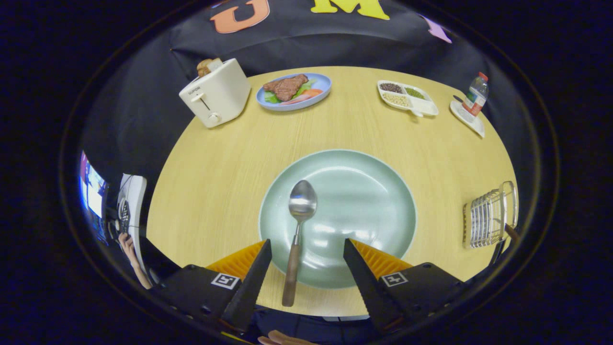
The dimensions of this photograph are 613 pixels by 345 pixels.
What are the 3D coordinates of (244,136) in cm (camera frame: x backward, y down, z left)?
(-31.0, -10.2, 14.9)

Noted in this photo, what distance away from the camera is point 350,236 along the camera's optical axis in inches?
7.30

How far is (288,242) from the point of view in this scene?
7.37 inches

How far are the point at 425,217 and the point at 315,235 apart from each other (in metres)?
0.171

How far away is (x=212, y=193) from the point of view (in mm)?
250

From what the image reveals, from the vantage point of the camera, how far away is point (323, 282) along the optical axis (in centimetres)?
14.3

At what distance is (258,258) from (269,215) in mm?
96

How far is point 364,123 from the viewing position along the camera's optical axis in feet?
0.940

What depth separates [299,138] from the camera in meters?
0.285

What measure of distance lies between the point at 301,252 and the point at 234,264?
0.372ft

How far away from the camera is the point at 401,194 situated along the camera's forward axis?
0.614 feet

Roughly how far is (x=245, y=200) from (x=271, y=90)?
330 millimetres

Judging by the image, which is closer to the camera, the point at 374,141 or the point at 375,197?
the point at 375,197

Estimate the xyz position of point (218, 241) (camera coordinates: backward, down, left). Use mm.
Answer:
(-204, 126, 157)

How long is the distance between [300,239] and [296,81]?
1.424 feet

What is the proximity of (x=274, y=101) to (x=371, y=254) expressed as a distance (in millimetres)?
400

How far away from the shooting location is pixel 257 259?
100 mm

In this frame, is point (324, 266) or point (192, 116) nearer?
point (324, 266)

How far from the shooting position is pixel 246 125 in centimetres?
32.7

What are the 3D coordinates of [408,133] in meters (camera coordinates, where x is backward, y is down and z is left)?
(-0.260, -0.100, -0.201)

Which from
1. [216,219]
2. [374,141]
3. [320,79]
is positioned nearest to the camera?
[216,219]

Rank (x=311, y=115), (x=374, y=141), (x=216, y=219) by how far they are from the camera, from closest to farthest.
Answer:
(x=216, y=219) → (x=374, y=141) → (x=311, y=115)

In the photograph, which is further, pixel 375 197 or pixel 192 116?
pixel 192 116
